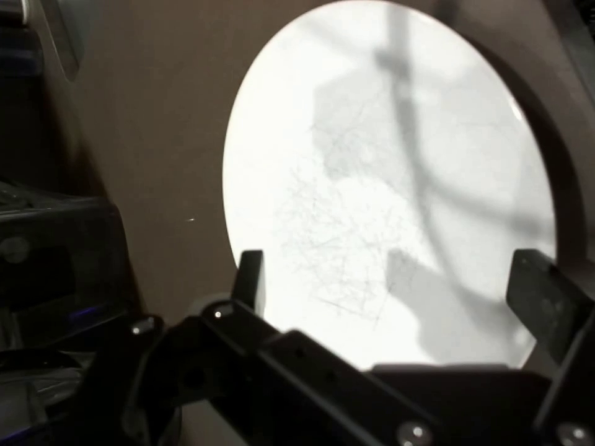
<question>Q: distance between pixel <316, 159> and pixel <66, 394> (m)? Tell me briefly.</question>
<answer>From pixel <316, 159> to pixel <66, 394> it is 0.357 metres.</answer>
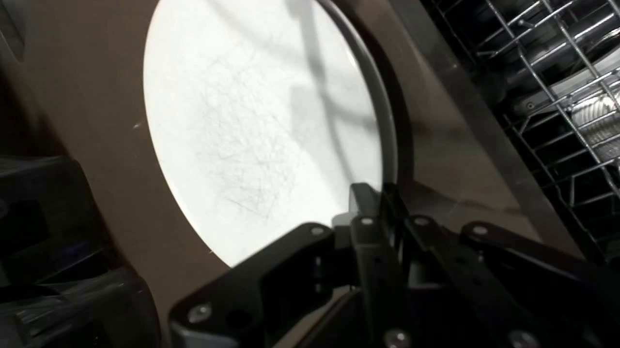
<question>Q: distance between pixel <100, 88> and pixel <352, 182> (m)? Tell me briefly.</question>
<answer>From pixel <100, 88> to pixel <352, 182> it is 0.321 metres.</answer>
